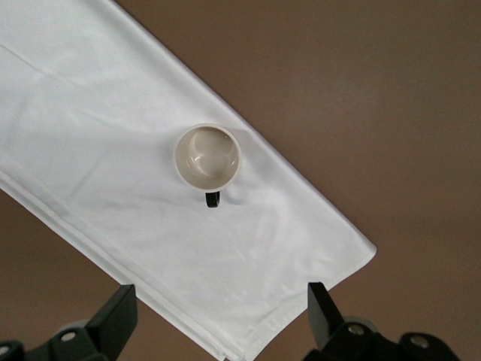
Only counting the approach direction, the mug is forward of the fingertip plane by 314mm.
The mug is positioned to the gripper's left.
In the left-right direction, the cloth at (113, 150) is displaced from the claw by 196mm to the left.
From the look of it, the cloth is 473mm from the camera.
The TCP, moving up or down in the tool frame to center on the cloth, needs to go 74mm up.
